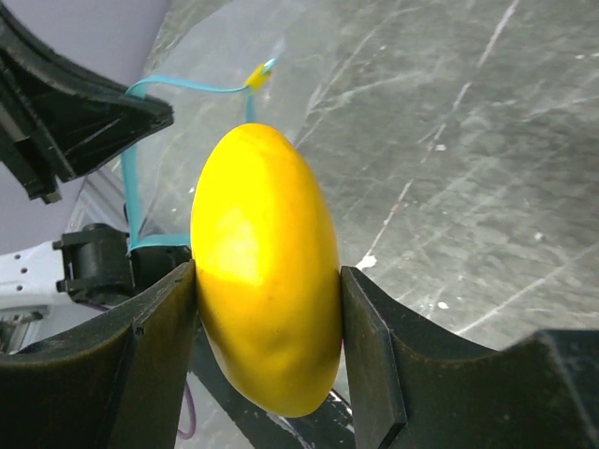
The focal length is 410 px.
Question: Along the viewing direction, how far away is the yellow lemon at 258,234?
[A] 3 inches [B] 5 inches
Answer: B

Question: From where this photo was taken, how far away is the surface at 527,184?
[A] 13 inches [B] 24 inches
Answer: A

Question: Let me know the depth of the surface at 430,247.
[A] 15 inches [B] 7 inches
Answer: A

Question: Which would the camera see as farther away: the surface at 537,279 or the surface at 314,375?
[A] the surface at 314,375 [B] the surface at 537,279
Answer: B

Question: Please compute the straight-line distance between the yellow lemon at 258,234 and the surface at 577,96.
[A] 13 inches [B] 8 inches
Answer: A

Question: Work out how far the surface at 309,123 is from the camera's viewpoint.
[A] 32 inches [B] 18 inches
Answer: B

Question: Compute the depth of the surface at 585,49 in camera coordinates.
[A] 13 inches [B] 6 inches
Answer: A

